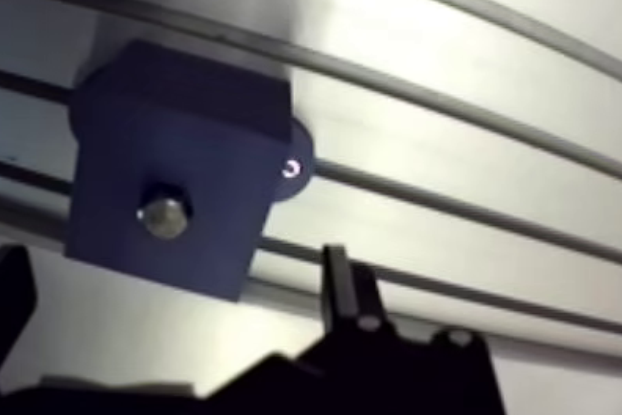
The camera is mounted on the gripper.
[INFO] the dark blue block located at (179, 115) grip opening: 7.3 cm
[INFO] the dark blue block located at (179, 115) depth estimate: 20.5 cm
